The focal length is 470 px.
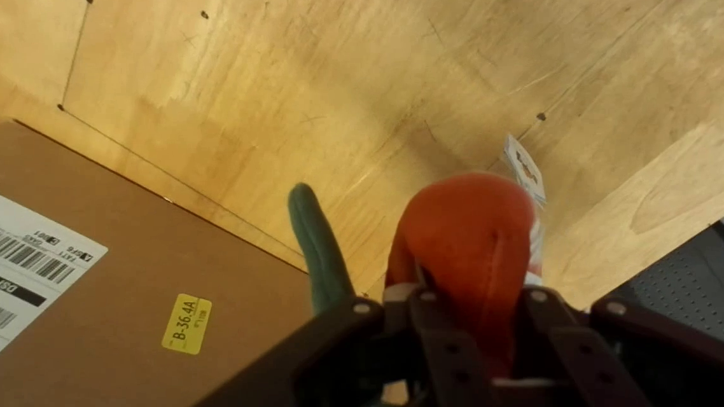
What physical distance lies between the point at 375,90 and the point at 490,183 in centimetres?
20.5

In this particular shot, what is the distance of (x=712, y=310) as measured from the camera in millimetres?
922

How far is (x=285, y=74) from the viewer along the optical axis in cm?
34.0

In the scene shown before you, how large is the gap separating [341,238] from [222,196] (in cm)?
11.0

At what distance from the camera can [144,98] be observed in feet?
1.230

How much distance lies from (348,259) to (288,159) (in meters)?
0.107

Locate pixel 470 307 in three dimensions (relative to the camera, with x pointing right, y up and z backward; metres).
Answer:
(0.031, -0.030, -0.132)

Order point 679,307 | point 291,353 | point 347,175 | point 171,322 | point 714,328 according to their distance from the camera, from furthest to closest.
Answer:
point 679,307
point 714,328
point 347,175
point 171,322
point 291,353

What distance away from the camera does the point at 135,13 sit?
340 mm

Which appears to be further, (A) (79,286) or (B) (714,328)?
(B) (714,328)

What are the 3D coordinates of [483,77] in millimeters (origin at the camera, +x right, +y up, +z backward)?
(81, 84, -312)

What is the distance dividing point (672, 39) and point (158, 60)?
0.346 meters

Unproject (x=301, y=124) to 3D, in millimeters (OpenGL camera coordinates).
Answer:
(-46, 60, -358)

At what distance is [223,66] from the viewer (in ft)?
1.138

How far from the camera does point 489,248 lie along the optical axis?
13.1cm

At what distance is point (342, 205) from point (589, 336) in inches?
11.68

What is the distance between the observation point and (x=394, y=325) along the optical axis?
12.2cm

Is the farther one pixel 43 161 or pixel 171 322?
pixel 43 161

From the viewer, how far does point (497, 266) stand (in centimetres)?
13.0

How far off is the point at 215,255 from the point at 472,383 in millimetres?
345

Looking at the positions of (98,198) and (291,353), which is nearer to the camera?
(291,353)

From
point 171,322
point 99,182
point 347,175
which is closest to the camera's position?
point 171,322

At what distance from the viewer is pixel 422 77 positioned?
32.1 centimetres
